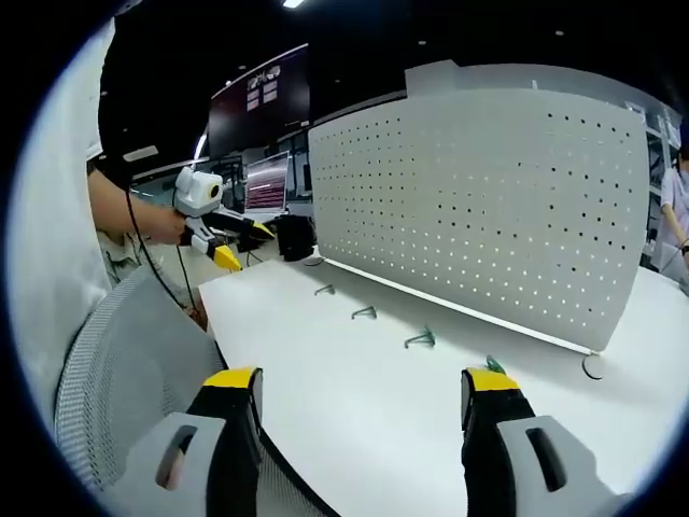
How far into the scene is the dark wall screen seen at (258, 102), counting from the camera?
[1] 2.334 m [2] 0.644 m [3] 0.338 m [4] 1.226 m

[2] 0.644 m

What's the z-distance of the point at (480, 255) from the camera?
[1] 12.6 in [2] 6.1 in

[1] 12.6 in

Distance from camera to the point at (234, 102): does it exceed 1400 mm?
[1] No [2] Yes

[1] No

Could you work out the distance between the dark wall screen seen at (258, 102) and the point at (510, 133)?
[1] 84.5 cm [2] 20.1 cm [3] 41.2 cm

[1] 84.5 cm

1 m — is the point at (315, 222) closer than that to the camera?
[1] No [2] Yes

[2] Yes

